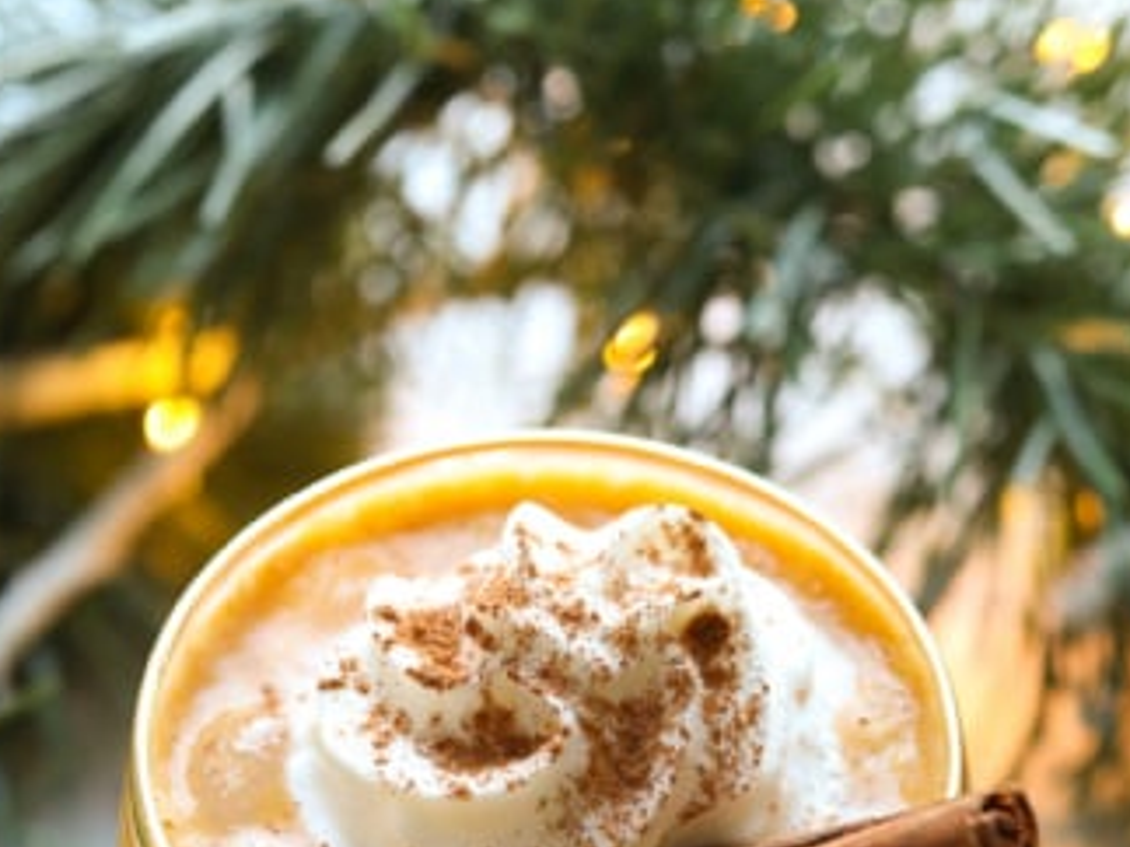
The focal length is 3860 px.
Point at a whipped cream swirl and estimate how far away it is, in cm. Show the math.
Position in the image: (565, 722)
Edge pixels: (299, 799), (837, 652)
Size in pixels = sqrt((837 - 299)^2 + (799 - 652)^2) = 558 px
True size: about 5.4 cm
Depth = focal length * true size / size in pixels = 3860 * 5.4 / 558 = 37.4 cm
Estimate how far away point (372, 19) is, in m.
0.491
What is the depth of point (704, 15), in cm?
48.4
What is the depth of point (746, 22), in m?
0.482
